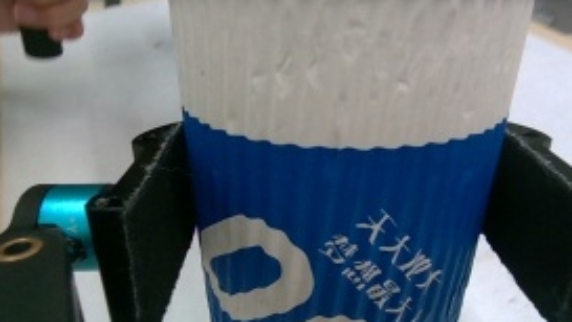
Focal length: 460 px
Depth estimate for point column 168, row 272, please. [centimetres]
8.7 centimetres
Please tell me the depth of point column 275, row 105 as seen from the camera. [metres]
0.067 metres
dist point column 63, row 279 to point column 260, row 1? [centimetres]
4.6 centimetres
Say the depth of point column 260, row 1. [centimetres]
6.2 centimetres
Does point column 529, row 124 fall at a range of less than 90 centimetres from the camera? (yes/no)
yes
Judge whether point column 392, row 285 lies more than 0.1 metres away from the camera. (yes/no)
no
